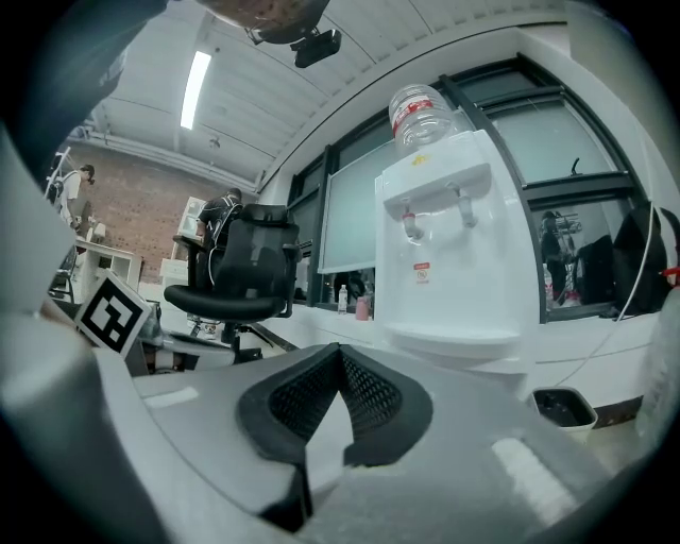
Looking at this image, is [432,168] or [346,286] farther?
[346,286]

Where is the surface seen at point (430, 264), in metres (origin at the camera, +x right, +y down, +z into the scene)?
(0.177, -0.006, 0.291)

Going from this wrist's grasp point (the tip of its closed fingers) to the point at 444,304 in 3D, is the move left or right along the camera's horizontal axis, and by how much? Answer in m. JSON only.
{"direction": "right", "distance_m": 0.195}

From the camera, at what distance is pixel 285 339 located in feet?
4.219

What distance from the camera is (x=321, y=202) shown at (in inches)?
68.99

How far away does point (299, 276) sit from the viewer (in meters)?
2.057

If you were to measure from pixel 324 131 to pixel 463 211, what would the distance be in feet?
7.496

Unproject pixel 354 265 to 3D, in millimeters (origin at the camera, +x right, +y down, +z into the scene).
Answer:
(118, -15, 1360)

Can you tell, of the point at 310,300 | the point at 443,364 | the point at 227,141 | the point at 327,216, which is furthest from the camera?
the point at 227,141

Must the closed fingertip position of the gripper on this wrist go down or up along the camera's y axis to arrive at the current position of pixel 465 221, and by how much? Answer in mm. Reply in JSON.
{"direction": "up", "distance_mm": 128}

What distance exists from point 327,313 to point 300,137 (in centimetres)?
239.9

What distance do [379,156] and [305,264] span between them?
145.9cm

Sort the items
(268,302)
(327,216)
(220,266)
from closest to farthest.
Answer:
(268,302) → (220,266) → (327,216)

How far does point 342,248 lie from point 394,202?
3.763 feet

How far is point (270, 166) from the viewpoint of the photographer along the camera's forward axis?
2.621 metres

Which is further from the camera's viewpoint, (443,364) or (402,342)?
(402,342)

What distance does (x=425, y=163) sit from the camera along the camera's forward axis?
28.6 cm

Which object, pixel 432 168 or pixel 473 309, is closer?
pixel 473 309

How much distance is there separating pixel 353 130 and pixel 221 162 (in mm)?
2465

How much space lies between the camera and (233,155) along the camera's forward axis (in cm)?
225.5

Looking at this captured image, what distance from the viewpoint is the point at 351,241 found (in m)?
1.432

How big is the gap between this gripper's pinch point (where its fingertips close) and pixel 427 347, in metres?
0.205

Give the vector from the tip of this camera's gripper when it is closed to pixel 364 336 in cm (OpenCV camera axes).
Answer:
(13.0, 29.5, 65.6)

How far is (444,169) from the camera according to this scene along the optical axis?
0.828ft

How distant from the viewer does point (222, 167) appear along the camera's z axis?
91.63 inches

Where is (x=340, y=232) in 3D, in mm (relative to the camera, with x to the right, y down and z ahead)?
(1, -339, 1544)

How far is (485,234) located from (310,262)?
5.020 ft
